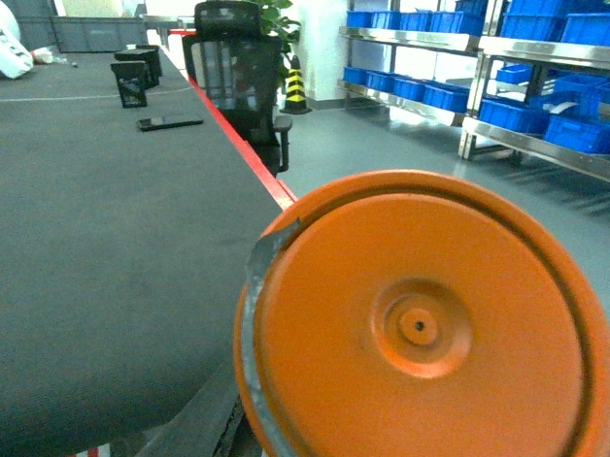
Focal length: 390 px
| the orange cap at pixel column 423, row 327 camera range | 0.071 metres |
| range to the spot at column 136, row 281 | 0.472 metres |
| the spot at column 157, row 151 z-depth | 0.898 metres |
